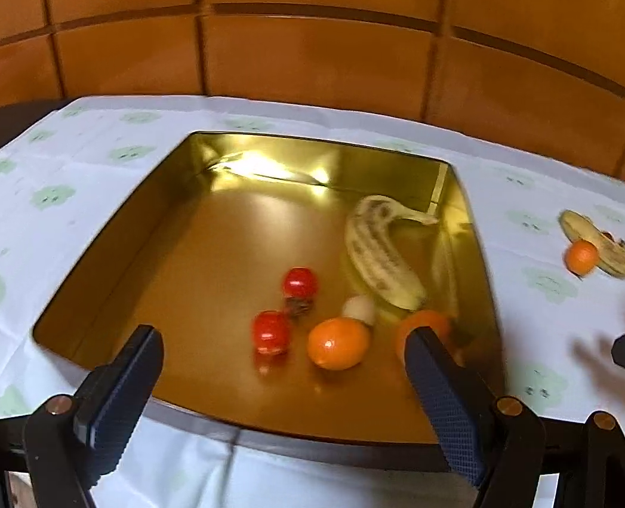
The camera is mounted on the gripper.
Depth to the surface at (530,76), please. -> I'd estimate 0.442 m.
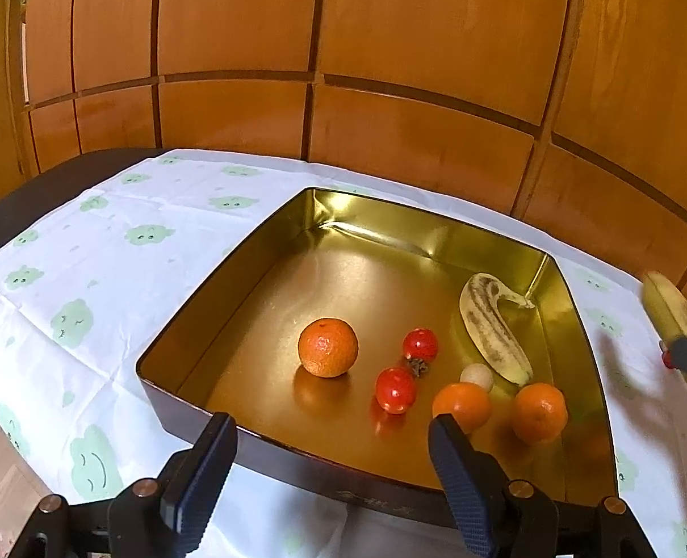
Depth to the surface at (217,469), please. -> I'd estimate 0.084 m.
